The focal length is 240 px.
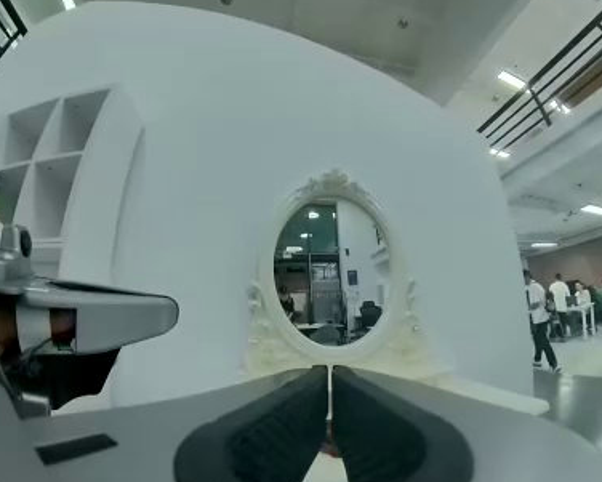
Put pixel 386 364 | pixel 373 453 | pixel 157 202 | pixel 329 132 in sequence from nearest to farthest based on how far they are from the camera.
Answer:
pixel 373 453 → pixel 386 364 → pixel 157 202 → pixel 329 132

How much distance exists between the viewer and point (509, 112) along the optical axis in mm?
2686

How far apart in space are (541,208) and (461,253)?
3.98 metres

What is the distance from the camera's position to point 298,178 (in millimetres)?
997

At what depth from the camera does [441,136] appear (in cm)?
118.0

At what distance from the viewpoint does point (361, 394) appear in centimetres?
8.1

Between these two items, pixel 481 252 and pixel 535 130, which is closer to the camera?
pixel 481 252

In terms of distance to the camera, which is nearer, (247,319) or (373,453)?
(373,453)

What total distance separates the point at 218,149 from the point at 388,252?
0.83 metres

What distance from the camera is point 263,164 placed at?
39.38 inches

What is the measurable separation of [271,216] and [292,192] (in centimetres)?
12.6

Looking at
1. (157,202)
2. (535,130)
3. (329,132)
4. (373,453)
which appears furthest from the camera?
(535,130)

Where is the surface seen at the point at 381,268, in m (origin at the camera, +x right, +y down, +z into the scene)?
(0.328, 0.111, 0.944)

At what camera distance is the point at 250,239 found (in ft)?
2.99

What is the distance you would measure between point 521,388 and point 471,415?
1508 mm

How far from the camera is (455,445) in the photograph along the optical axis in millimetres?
43

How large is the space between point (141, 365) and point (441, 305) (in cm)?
119.1

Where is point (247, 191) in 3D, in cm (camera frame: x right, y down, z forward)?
(-21.5, -19.7, 96.2)

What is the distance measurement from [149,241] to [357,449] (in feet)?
3.27

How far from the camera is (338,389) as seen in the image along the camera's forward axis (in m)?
0.10

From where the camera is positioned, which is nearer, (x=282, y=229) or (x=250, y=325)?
(x=250, y=325)

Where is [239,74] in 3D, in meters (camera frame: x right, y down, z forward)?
(-0.337, -0.861, 1.132)

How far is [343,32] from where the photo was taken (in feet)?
11.68
